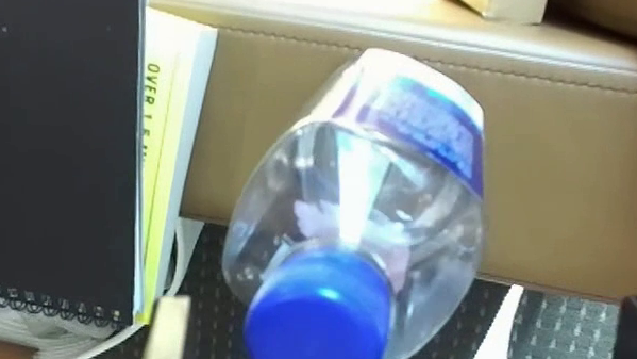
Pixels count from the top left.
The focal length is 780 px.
Input: Compare point column 82, row 282 with point column 372, row 233: which one is closer to the camera?
Output: point column 372, row 233
Input: Point column 575, row 312 or point column 144, row 201, which one's closer?
Output: point column 144, row 201
Input: Point column 99, row 141 — depth? Measure in millimeters. Roughly is fine. Leave out the unit.
Output: 309
Input: closer to camera: point column 206, row 298 or point column 82, row 105?
Output: point column 82, row 105
